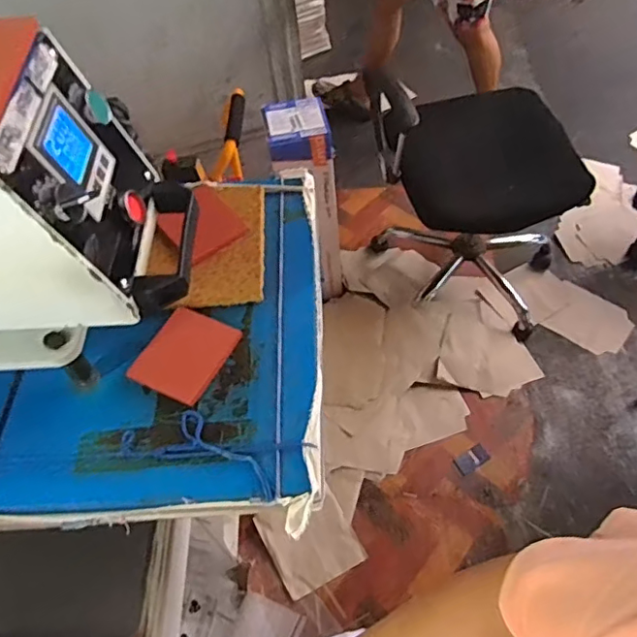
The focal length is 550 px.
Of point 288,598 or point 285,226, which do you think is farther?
point 288,598

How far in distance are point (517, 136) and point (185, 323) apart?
118.8cm

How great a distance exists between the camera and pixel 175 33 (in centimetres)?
151.6

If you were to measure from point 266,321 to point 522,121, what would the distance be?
1.16 metres

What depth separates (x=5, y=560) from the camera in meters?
0.68

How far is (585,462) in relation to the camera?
61.55 inches

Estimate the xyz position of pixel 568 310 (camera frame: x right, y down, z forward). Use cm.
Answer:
(87.4, -2.5, 187.2)

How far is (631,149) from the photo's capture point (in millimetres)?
2490

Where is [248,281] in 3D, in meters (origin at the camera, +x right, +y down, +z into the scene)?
(-0.074, -0.038, 0.601)

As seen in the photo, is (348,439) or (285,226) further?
(348,439)

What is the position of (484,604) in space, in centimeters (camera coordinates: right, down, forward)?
(12.2, 21.0, 38.1)

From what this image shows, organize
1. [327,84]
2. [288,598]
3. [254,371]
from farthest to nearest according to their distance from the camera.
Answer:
[327,84], [288,598], [254,371]

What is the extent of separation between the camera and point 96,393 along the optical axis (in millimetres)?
543

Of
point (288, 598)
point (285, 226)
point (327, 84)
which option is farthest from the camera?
point (327, 84)

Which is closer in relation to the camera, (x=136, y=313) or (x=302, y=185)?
(x=136, y=313)

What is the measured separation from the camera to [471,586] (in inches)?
15.69

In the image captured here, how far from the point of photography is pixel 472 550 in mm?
1393

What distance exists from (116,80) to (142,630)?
139.0 centimetres

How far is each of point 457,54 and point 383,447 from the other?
1961mm

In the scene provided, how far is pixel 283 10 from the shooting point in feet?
5.07

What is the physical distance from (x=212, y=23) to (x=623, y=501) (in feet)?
5.48

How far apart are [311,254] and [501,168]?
99.7 centimetres

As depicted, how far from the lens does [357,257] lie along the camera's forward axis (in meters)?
2.02
